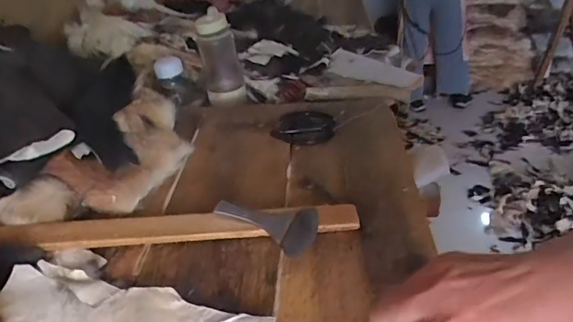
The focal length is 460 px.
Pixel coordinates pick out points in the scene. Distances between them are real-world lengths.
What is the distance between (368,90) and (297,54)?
196 millimetres

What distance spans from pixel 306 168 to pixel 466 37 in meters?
2.16

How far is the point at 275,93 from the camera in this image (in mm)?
1024

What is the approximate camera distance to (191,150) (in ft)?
2.51

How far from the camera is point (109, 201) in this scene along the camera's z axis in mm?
649

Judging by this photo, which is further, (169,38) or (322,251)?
(169,38)

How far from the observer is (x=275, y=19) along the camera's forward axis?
4.061ft

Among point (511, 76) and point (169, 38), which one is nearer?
point (169, 38)

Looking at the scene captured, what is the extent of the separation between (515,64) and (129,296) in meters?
2.47

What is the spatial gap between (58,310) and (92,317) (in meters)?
0.04

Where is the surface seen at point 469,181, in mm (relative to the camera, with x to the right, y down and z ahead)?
(787, 88, 1974)

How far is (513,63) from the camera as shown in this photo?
2465mm

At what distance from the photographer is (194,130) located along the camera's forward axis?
81.8cm

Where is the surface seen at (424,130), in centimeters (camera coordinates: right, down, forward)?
(68.4, -14.9, 229.6)

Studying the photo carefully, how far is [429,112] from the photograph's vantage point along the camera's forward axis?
7.905ft

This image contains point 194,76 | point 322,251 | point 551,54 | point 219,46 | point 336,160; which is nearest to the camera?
point 322,251

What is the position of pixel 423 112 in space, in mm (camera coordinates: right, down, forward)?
(716, -251, 2420)

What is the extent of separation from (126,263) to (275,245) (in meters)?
0.19

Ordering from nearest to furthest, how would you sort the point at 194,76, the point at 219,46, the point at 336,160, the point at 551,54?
the point at 336,160
the point at 219,46
the point at 194,76
the point at 551,54

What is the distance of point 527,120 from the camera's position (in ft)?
7.46

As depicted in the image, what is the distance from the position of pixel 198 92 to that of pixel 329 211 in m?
0.56

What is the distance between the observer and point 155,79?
3.345ft
